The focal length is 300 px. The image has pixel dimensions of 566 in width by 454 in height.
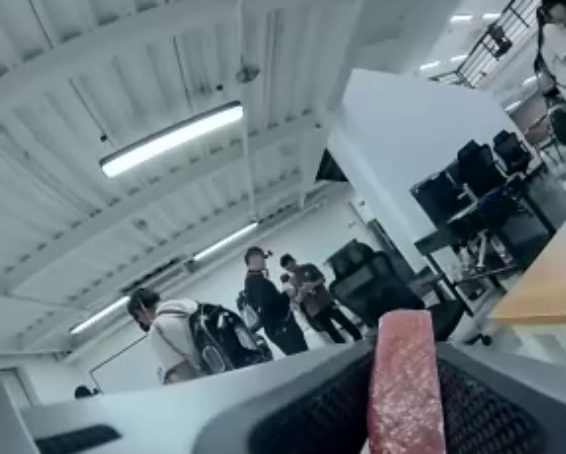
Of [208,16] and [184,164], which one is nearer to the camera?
[208,16]

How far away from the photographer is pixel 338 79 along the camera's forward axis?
2.940 metres

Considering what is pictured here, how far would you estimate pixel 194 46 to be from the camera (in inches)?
84.43

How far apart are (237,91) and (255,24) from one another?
742 millimetres

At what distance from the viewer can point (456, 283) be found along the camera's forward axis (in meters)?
2.345

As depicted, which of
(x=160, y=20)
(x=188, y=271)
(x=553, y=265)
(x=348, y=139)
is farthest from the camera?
(x=188, y=271)

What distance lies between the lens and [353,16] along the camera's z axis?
7.099ft

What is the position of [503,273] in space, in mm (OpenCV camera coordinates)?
(1556, 377, 1747)

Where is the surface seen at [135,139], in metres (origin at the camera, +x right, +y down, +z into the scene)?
(-1.375, -0.753, 2.766)

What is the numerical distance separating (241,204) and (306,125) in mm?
2022

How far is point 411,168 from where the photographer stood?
3.334 metres

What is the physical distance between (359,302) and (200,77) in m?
2.207

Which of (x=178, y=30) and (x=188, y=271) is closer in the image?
(x=178, y=30)

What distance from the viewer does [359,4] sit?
2.038m

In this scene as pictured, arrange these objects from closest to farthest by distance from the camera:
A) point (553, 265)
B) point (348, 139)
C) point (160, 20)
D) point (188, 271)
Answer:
point (553, 265), point (160, 20), point (348, 139), point (188, 271)

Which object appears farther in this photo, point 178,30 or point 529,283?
point 178,30

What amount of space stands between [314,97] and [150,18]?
7.221 ft

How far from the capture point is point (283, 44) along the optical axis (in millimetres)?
2515

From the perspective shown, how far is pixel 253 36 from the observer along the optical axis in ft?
7.537

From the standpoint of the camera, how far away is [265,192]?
5.203 m

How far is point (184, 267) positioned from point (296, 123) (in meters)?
3.231

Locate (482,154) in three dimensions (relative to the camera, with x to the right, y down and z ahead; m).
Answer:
(2.324, -0.876, 2.945)

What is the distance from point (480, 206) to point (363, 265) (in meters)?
0.969
